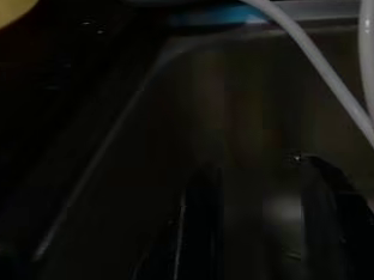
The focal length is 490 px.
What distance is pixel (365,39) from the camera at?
0.225 meters
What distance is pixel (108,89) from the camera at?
0.296 meters
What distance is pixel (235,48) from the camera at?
0.365 meters
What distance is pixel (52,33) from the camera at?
0.353 meters
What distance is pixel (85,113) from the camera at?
0.269 meters
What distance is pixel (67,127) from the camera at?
0.252 meters
